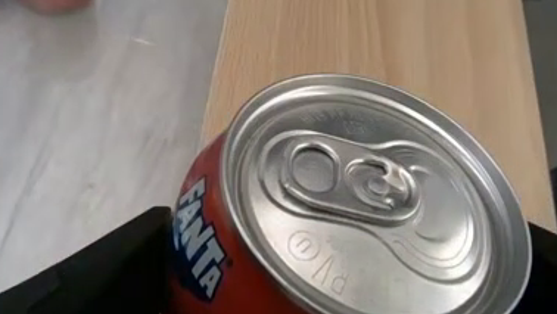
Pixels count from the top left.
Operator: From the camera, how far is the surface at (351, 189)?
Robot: 8.2 centimetres
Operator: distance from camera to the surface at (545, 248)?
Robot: 8.3 centimetres
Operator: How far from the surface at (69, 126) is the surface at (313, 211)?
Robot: 32.5 centimetres
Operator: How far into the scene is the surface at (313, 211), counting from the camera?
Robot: 7.9 centimetres
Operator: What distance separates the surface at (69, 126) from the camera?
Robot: 35.7 centimetres
